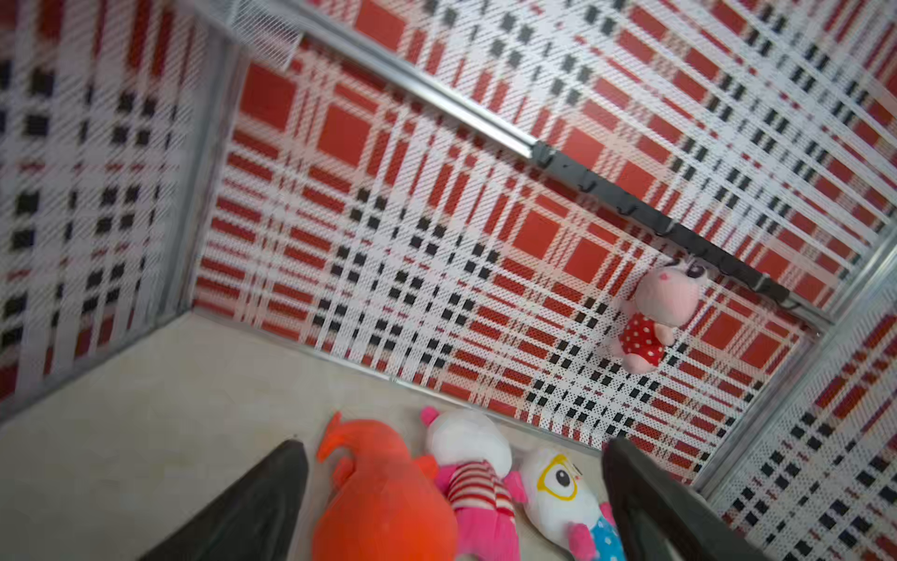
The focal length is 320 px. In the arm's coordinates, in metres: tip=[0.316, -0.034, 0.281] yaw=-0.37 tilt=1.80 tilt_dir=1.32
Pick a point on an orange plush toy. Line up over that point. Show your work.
Orange plush toy: at (387, 517)
Where the gripper would land: below the image
Offset right in the image: about 0.024 m
Offset up in the image: about 0.129 m
Image right, in the arm's axes = (cos(yaw), sin(yaw)) = (cos(-0.37), sin(-0.37)) = (0.932, -0.362)
Image up, in the arm's axes = (-sin(yaw), cos(yaw)) = (0.362, 0.932)
Move = offset right * image right + offset up * image up = 0.024 * (0.932, -0.362) + 0.129 * (0.362, 0.932) = (0.069, 0.112) m
Goal = tip + move = (0.316, -0.034) + (0.069, 0.112) = (0.385, 0.078) m
Distance to move = sqrt(0.069^2 + 0.112^2) = 0.132 m
Lined up before the move (within 0.02 m)? 0.132 >= 0.02, so no
